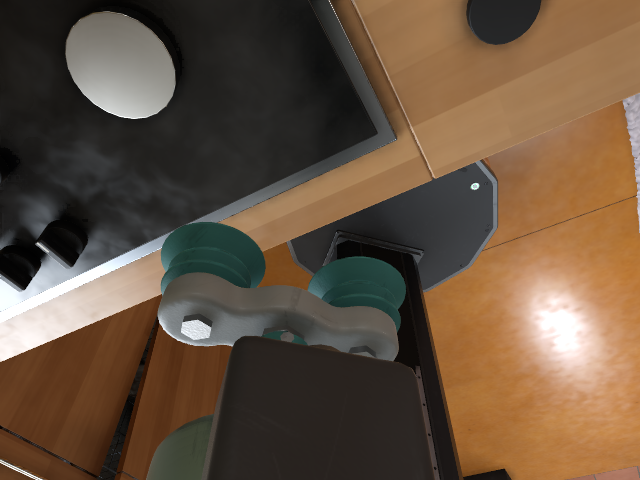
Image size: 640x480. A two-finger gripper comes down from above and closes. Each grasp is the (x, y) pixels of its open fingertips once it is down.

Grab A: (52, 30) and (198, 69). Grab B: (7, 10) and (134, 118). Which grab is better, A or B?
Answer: A

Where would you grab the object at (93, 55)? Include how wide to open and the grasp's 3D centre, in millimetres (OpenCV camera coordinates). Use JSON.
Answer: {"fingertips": [[62, 4], [182, 113]], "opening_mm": 86, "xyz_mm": [-117, -107, 285]}

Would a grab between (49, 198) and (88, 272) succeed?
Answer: Yes

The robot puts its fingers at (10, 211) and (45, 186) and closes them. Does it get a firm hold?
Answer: No

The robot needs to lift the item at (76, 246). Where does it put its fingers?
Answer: [[31, 207], [102, 261]]

